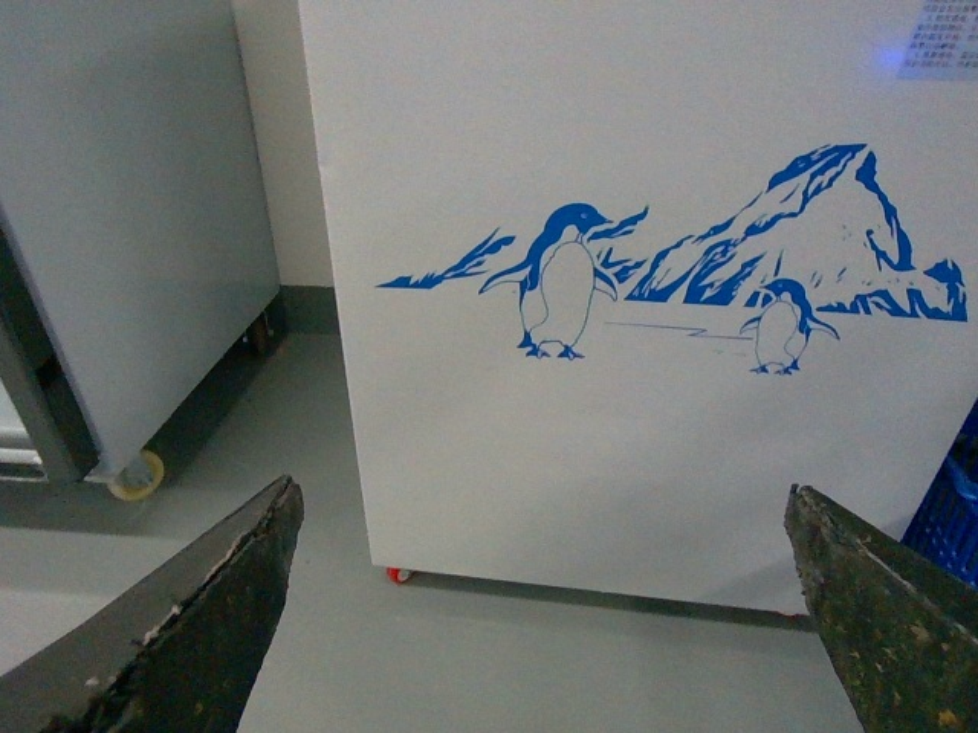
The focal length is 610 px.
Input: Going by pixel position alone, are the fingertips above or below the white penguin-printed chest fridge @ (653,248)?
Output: Below
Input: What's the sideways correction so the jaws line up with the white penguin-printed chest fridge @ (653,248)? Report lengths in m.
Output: Right: 0.106 m
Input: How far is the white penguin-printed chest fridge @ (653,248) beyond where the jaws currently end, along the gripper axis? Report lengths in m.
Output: 0.332 m
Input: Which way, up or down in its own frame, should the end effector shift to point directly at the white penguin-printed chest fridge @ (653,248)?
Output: Down
